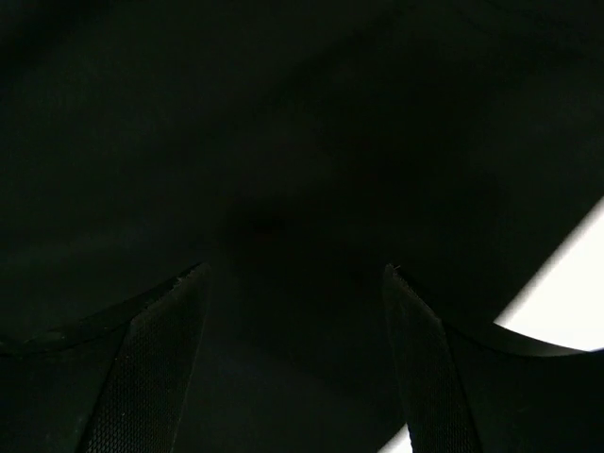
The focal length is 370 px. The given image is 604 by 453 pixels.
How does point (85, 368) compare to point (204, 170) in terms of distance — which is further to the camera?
point (204, 170)

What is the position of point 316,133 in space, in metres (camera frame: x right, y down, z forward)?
(0.003, -0.037, 0.151)

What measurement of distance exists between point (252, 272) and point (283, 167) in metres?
0.052

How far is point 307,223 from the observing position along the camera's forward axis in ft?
0.542

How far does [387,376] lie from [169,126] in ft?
0.526

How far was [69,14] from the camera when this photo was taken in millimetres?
137

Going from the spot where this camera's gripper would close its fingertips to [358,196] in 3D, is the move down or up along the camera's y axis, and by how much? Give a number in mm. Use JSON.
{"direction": "up", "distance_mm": 31}

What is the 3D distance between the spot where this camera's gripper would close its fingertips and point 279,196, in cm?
3.4

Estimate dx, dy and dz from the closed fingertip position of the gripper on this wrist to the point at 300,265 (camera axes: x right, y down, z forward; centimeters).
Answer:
(0.1, 0.0, 2.3)

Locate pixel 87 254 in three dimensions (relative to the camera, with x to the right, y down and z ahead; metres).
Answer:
(-0.103, 0.014, 0.169)

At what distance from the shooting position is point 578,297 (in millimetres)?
181

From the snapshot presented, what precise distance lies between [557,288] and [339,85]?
143 millimetres

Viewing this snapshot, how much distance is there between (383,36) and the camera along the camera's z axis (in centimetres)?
13.9

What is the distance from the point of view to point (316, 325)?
18.3cm

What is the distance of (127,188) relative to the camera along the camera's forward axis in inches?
6.27

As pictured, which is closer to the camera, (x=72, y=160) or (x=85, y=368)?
(x=85, y=368)

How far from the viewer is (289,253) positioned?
0.170 metres

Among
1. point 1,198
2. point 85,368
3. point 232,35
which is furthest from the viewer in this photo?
point 1,198

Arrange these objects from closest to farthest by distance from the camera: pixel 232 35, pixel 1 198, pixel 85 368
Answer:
pixel 85 368 → pixel 232 35 → pixel 1 198

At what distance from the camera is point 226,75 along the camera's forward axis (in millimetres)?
144

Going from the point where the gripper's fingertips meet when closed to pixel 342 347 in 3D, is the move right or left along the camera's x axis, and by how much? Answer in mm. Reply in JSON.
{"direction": "right", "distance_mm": 22}

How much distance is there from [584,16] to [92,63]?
18.8 centimetres

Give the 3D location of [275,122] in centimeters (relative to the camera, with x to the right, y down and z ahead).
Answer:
(-1.4, -4.1, 15.0)

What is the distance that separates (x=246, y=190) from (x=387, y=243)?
67 millimetres

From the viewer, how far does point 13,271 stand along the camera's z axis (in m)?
0.172

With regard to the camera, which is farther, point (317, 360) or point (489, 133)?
point (317, 360)

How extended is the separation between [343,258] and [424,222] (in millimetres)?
40
